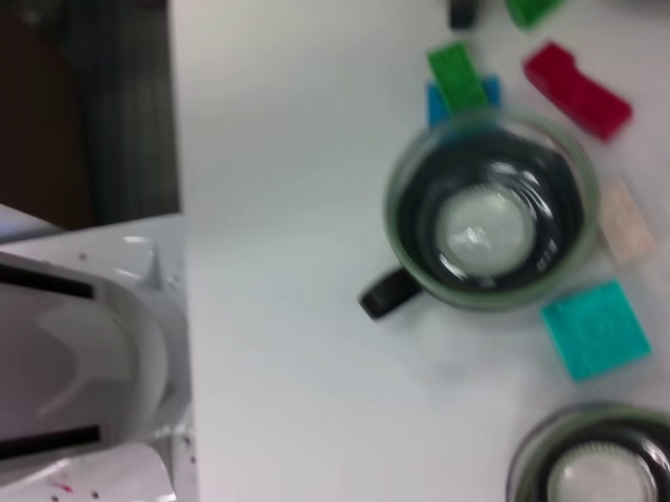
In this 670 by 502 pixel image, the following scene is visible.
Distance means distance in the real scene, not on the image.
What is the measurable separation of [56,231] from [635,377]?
980 mm

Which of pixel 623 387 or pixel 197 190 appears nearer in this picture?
pixel 623 387

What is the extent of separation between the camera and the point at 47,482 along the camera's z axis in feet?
2.866

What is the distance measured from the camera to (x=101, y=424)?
0.732 m

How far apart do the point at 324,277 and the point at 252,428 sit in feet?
0.244

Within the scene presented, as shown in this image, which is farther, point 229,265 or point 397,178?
point 229,265

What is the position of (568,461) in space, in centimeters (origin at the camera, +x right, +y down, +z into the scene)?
(8.9, 8.2, 25.0)

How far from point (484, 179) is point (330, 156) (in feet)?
0.238

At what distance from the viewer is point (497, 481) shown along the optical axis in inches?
10.30

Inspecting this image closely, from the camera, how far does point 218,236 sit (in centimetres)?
30.4

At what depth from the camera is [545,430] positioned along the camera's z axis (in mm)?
259

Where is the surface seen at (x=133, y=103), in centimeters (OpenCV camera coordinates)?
(-41.0, -29.7, 126.1)

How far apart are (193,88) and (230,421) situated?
16.5 cm

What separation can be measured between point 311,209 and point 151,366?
0.566 meters

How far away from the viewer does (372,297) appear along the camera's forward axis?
267mm

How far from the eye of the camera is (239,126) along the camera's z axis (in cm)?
31.2

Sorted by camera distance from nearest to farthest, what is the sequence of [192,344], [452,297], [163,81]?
[452,297], [192,344], [163,81]

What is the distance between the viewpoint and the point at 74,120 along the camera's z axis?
122.8 centimetres

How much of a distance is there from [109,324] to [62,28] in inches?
33.76

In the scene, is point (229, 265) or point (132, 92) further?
point (132, 92)

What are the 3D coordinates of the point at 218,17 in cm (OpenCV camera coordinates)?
(-6.3, -12.0, 32.5)

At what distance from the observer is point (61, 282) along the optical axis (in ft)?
2.152

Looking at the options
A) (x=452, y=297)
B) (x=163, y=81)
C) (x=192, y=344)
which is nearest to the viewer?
(x=452, y=297)
